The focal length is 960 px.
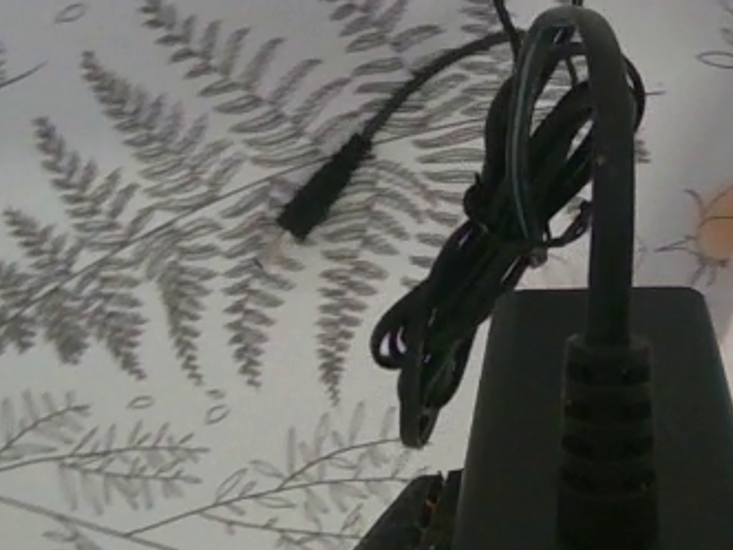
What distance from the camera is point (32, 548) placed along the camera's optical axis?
23.4cm

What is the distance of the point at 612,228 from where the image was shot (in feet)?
0.277

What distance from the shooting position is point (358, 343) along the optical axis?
0.716 ft

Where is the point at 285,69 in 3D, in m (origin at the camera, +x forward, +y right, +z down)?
(0.220, -0.017, -0.046)

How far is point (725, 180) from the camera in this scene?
0.657 ft

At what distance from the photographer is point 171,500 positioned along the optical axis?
0.228m

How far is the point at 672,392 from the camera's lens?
0.295 feet

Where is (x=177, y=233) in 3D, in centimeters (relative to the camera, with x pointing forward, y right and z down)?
(22.6, -4.0, -1.0)

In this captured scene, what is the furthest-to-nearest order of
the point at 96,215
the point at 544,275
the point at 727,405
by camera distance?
the point at 96,215 > the point at 544,275 > the point at 727,405

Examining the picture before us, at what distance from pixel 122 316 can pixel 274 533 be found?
0.058m

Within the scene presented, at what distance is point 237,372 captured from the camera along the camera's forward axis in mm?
224

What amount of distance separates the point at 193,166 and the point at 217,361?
0.043 m

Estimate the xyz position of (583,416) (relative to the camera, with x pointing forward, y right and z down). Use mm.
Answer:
(78, 18, 12)

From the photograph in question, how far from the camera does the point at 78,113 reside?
0.230 meters

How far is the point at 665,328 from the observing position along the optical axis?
3.96 inches

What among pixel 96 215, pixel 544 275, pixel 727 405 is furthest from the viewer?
pixel 96 215

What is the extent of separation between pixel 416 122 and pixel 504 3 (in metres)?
0.033

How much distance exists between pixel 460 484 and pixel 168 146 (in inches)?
6.13

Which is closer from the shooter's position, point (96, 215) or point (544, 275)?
point (544, 275)

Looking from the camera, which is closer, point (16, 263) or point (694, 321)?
point (694, 321)

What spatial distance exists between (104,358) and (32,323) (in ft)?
0.059

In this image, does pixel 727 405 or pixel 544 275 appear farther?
pixel 544 275
